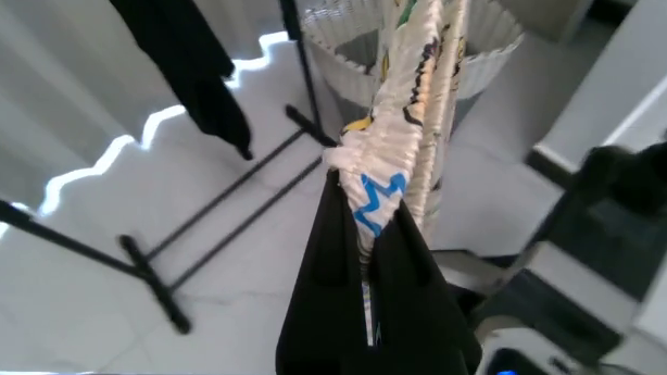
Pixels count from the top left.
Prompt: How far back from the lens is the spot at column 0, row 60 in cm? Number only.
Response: 95

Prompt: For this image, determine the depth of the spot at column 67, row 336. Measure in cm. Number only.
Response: 98

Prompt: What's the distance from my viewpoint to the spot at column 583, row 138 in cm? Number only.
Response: 99

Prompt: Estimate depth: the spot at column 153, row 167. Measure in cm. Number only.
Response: 126

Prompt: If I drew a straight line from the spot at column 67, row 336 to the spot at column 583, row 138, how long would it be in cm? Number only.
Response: 156

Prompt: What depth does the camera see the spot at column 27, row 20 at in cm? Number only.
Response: 94

